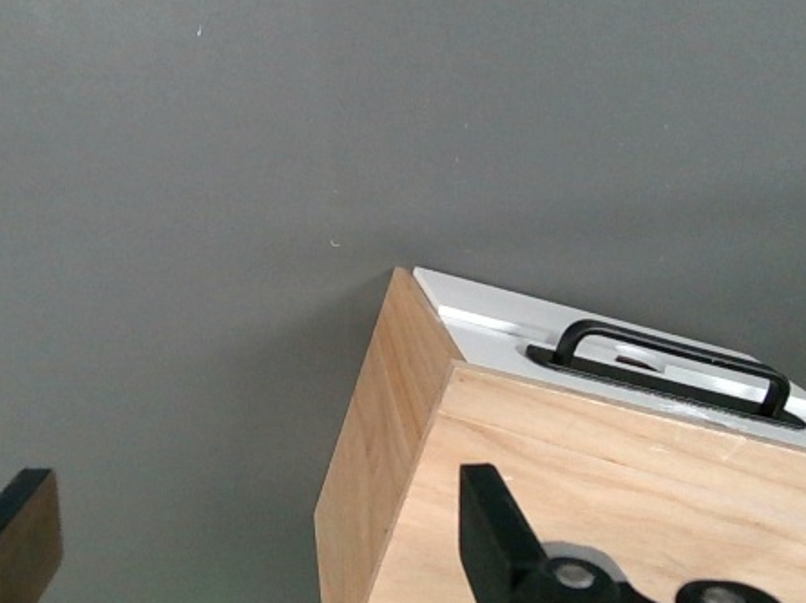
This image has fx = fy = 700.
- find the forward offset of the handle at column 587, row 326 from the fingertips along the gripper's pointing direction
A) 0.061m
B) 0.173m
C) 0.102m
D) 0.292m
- D)
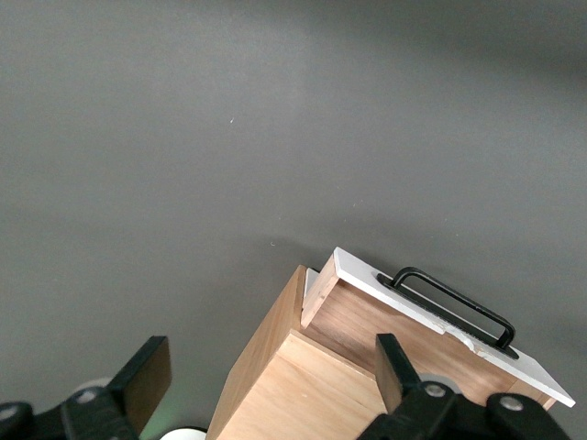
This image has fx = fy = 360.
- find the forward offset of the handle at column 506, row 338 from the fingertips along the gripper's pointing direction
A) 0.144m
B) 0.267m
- B)
